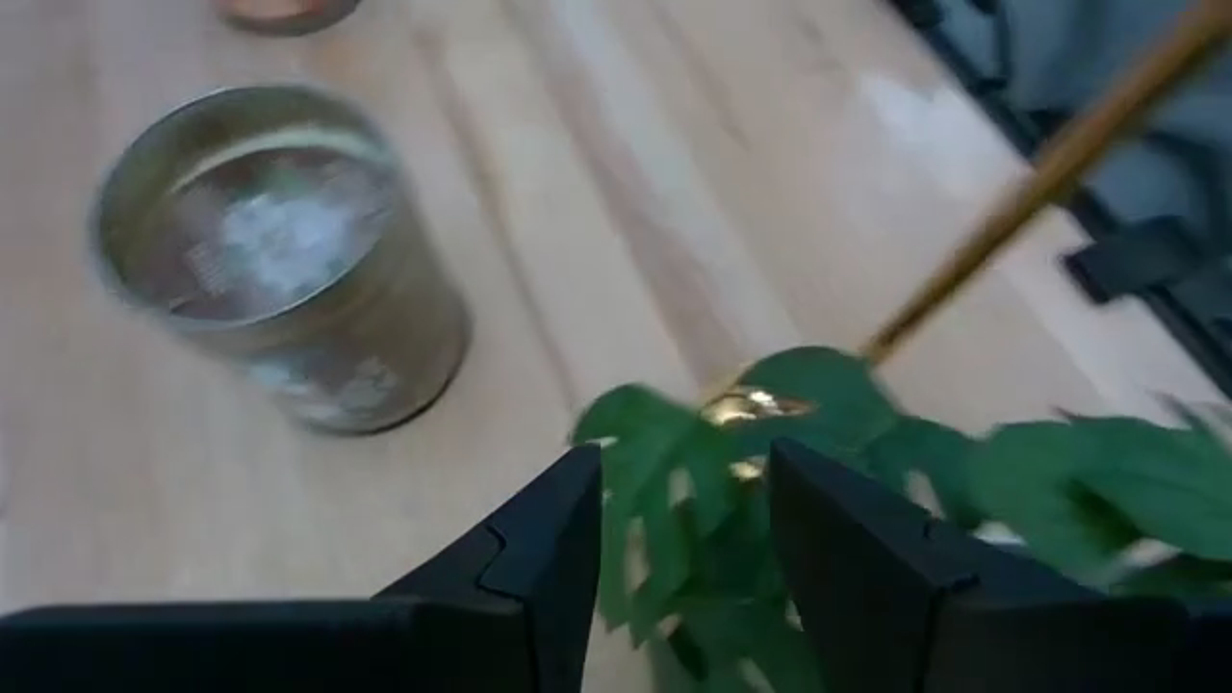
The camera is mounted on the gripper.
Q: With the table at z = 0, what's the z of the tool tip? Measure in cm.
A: 11.1 cm.
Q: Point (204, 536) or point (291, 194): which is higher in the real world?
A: Point (291, 194).
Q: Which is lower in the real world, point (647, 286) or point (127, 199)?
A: Point (647, 286).
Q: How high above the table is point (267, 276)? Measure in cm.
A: 7.4 cm.
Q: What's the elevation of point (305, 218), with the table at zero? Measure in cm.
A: 7.2 cm.
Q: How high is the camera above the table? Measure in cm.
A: 21.9 cm.
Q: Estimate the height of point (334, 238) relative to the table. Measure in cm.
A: 7.2 cm.
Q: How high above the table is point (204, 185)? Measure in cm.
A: 7.4 cm.
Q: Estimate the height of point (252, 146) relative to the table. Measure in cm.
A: 7.4 cm.
